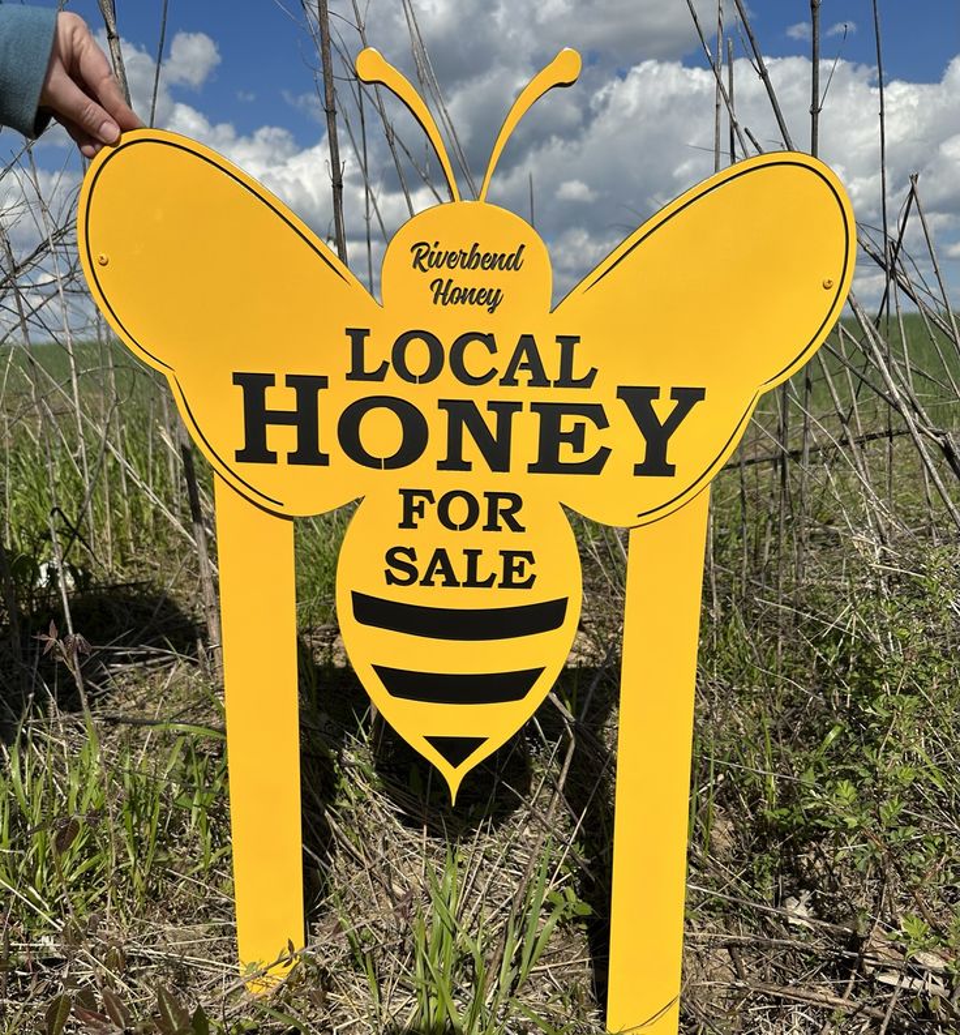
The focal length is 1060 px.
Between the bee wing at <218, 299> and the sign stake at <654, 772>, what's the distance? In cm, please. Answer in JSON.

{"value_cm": 50.9}

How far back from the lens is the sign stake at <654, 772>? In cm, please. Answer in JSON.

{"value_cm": 85.8}

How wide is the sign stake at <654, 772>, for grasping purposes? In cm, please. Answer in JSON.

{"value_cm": 5.7}

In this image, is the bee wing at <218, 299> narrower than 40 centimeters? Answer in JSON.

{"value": true}

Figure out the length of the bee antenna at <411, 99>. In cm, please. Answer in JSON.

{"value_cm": 13.5}

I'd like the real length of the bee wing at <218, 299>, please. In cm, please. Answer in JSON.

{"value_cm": 32.6}

